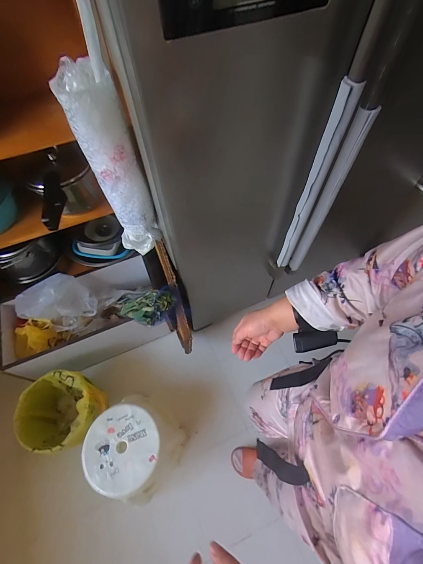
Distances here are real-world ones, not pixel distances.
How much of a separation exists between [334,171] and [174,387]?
3.520 feet

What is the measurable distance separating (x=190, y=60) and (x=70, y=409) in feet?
4.26

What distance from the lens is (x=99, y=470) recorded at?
0.92m

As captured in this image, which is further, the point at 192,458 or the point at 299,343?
the point at 192,458

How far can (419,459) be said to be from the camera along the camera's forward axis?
20.3 centimetres

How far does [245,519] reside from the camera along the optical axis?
3.528 ft

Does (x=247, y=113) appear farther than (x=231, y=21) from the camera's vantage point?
Yes

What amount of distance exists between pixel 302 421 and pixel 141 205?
0.61 metres

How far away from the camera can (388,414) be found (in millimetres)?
241

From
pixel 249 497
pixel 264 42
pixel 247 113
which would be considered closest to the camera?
pixel 264 42

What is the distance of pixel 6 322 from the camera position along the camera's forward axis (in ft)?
3.68

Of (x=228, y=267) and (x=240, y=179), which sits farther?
(x=228, y=267)

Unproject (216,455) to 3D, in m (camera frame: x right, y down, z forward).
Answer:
(0.020, 0.714, 1.168)

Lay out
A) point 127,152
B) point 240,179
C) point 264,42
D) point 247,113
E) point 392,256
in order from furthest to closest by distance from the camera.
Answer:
1. point 240,179
2. point 247,113
3. point 127,152
4. point 264,42
5. point 392,256

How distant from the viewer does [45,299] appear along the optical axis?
1.04 m

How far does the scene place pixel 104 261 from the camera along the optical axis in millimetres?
1243

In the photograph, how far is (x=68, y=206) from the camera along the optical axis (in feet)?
3.38

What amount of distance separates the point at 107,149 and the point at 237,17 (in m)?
0.34

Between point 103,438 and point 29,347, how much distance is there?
1.576 ft

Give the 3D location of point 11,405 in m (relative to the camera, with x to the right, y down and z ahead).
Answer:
(-1.103, 0.680, 1.545)

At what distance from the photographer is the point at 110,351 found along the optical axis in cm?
129.3

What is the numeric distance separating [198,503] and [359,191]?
4.418ft

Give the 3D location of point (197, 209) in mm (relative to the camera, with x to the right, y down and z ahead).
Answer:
(-59, -306, 1151)
